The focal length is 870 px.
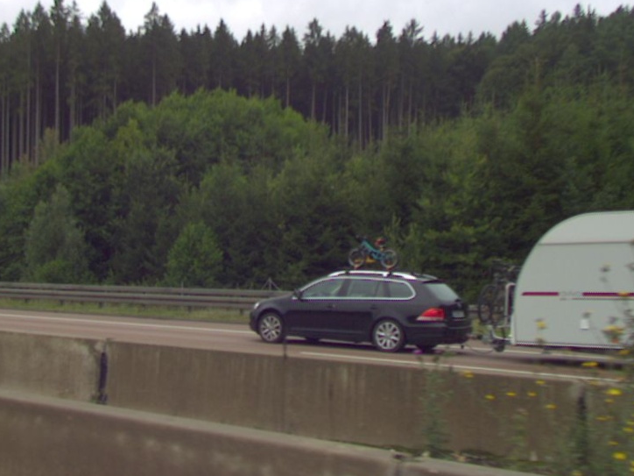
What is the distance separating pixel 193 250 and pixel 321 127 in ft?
80.2

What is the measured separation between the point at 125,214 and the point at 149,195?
7116 millimetres

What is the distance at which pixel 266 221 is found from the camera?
4345 cm

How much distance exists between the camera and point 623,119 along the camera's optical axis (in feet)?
148

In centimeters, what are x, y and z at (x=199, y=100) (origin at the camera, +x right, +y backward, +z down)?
(-908, -6626, -1022)

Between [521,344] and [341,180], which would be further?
[341,180]

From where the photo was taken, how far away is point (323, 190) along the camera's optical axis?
42.7 meters

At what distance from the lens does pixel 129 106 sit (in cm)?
6210

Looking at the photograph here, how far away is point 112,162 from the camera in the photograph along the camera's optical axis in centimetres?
5936

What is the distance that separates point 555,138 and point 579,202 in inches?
185

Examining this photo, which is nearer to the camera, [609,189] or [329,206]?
[609,189]

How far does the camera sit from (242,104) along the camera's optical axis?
67.3 m

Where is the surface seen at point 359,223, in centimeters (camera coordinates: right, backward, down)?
(198, -4445, -74)

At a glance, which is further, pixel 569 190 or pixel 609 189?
pixel 609 189

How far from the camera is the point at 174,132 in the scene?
60767mm

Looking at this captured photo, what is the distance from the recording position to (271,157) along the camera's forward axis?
62954 millimetres

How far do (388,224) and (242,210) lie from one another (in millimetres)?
7434

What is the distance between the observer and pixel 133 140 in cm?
5989

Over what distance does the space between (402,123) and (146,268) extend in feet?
50.3

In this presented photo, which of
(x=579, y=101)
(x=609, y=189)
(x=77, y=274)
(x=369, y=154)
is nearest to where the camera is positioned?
(x=609, y=189)

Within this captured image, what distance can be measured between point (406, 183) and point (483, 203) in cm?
587

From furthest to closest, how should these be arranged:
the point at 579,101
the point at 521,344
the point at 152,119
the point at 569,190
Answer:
the point at 152,119 > the point at 579,101 > the point at 569,190 > the point at 521,344

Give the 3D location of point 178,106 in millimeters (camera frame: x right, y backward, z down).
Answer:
(-10600, -65893, -9776)
